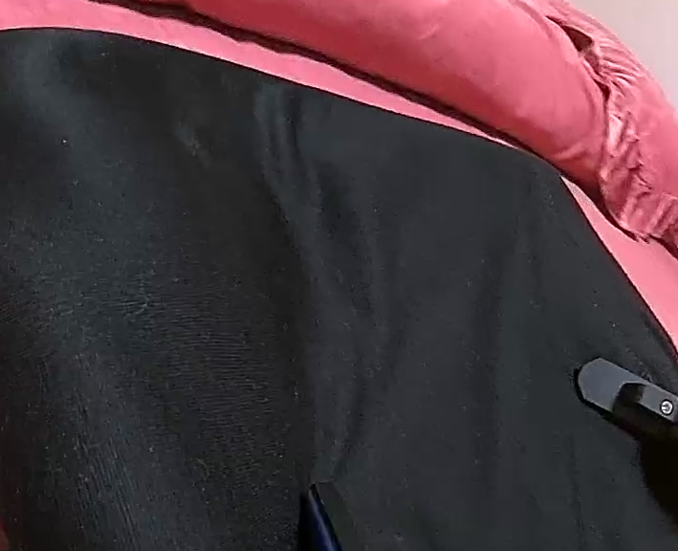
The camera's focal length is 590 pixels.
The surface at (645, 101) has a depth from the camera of 88.2 cm.
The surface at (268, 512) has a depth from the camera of 9.7 cm.
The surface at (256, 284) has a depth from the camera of 14.0 cm.
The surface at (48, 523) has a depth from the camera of 7.4 cm.
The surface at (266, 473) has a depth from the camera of 10.3 cm.
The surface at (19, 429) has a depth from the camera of 8.1 cm.
